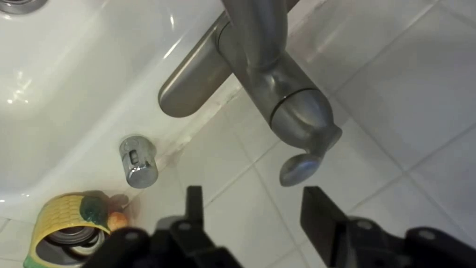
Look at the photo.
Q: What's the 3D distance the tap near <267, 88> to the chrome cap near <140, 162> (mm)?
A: around 205 millimetres
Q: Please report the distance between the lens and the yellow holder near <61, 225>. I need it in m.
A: around 0.469 metres
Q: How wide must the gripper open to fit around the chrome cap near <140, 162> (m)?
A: around 0.043 metres
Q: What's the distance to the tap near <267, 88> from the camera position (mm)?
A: around 296 millimetres
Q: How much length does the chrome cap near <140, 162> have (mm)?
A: around 76 millimetres
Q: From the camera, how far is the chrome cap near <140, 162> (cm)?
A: around 44.0 centimetres
